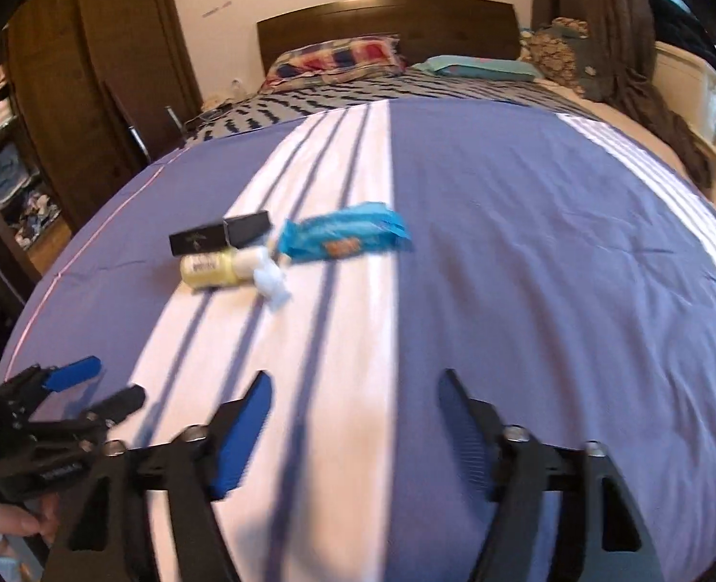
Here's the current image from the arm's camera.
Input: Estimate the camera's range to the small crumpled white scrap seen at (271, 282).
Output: 19.7 centimeters
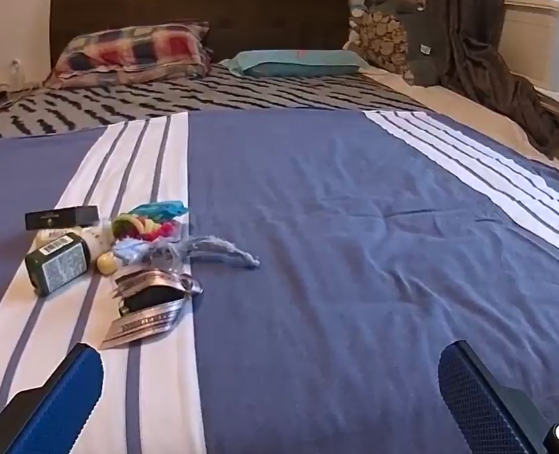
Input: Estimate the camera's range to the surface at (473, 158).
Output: 76.1 centimeters
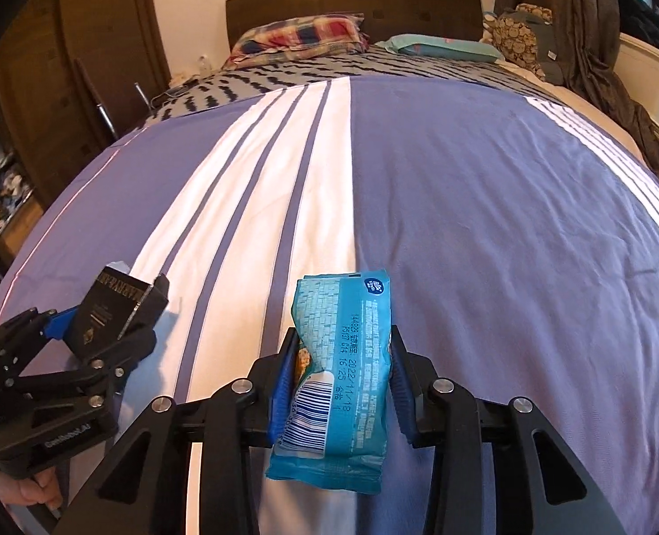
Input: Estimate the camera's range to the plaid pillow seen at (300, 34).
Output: 88.6 centimeters
